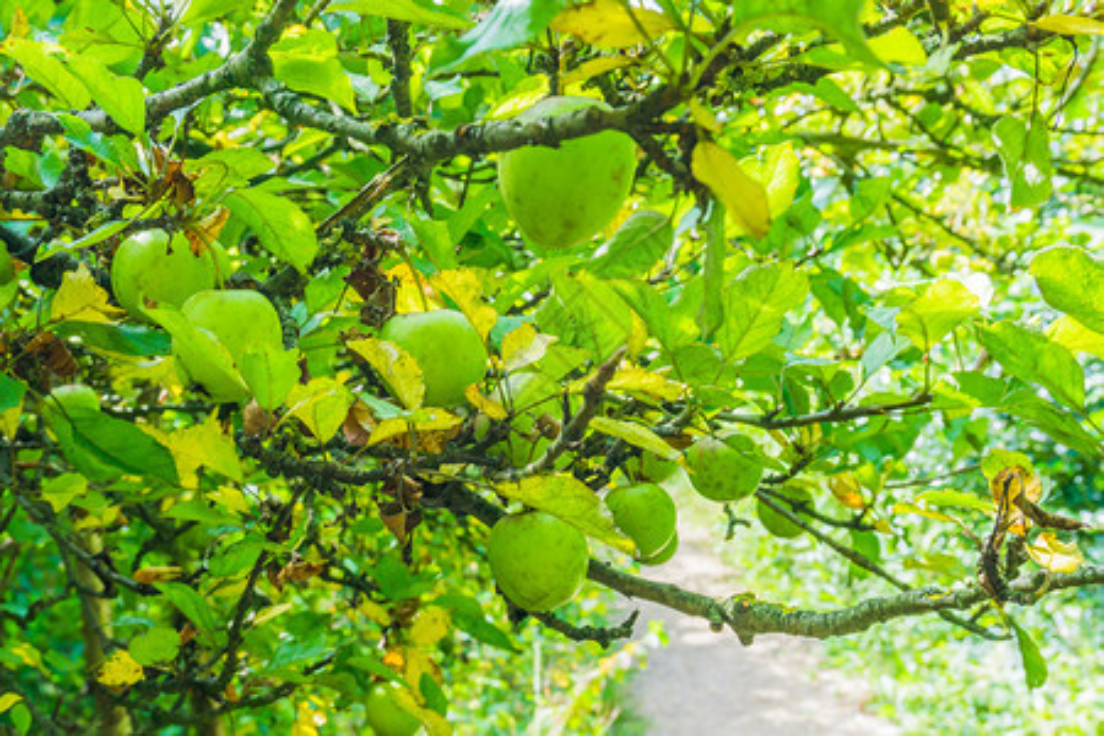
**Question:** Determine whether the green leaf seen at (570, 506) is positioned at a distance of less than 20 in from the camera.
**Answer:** nope

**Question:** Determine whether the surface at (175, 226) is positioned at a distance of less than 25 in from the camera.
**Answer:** nope

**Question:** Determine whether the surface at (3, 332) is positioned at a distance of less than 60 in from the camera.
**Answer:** yep

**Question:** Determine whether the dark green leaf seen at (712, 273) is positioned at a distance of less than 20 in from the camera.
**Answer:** nope

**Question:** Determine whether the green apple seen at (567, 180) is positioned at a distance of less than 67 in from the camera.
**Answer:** yep

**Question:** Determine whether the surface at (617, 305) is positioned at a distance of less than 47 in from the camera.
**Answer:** yep

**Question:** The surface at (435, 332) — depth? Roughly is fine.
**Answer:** 33 in

